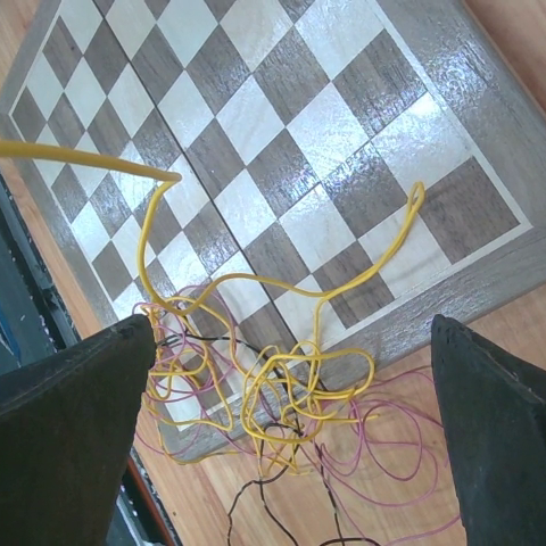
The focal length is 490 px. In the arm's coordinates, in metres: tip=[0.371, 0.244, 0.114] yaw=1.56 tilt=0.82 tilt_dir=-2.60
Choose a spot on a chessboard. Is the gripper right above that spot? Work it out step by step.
Chessboard: at (312, 102)
Where the gripper would land: (378, 280)
Offset right in the picture ≈ -0.033 m
Offset up in the picture ≈ 0.076 m
Picture right, in the arm's axes = (cos(yaw), sin(yaw)) = (cos(1.56), sin(1.56)) = (0.011, 1.000)
Picture up, in the arm's axes = (-sin(yaw), cos(yaw)) = (-1.000, 0.011)
Move = offset right · picture right + offset up · picture up = -0.033 · (0.011, 1.000) + 0.076 · (-1.000, 0.011) = (-0.076, -0.032) m
Goal = tip + move = (0.371, 0.244) + (-0.076, -0.032) = (0.295, 0.212) m
Distance to move = √((-0.076)² + (-0.032)²) = 0.082 m
Lined up (within 0.02 m)? 0.082 ≥ 0.02, so no
